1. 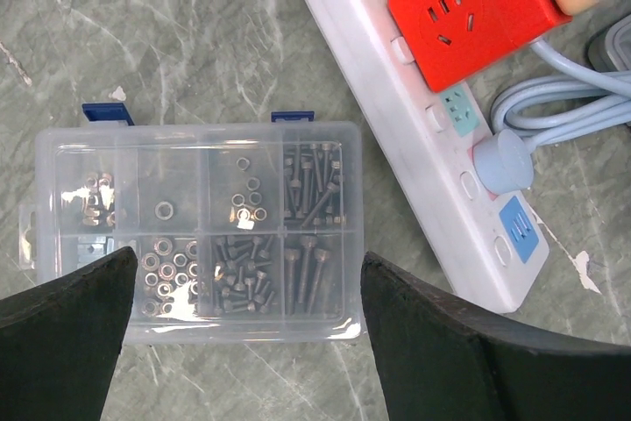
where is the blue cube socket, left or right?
right
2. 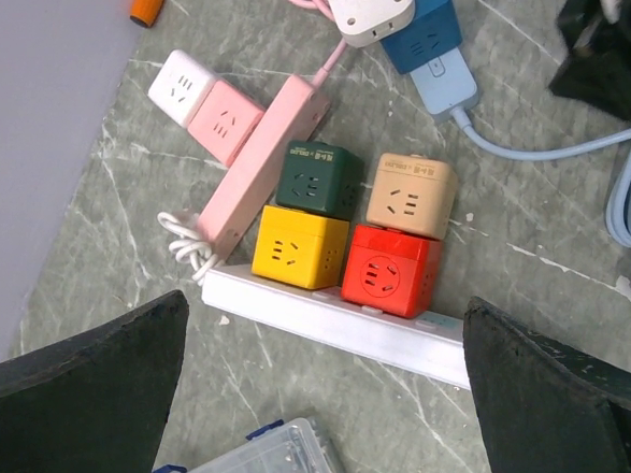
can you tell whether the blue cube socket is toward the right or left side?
right
